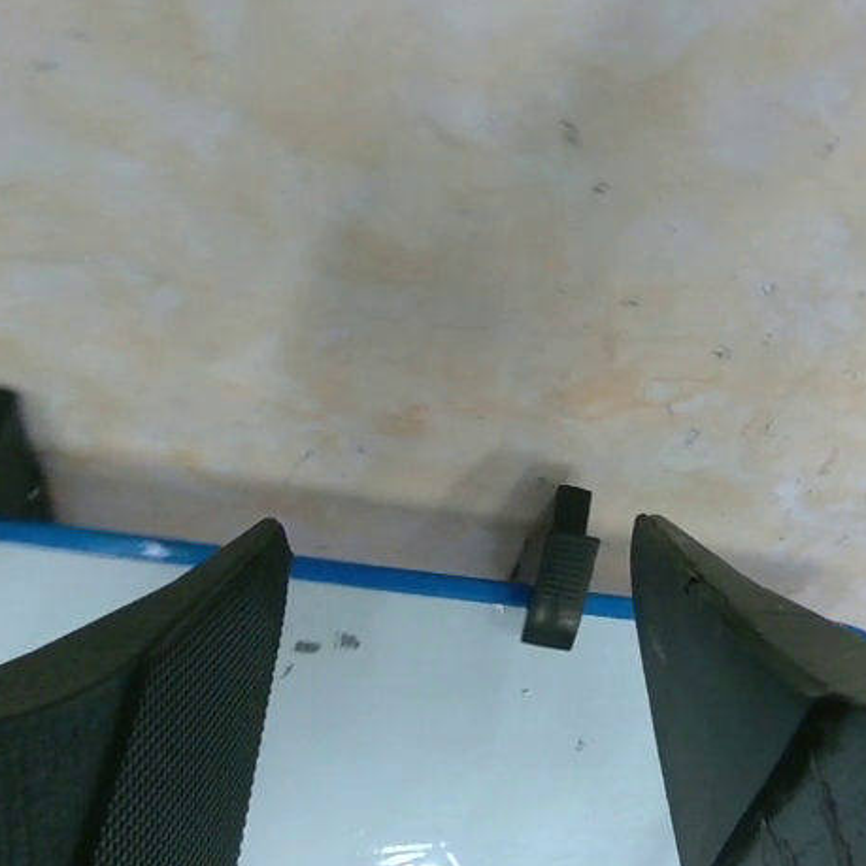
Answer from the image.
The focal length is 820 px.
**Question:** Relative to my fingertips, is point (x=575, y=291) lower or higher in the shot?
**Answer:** Higher.

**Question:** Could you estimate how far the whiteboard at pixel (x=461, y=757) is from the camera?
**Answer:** 223 mm.

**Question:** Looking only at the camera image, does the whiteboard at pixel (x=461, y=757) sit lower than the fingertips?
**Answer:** Yes.

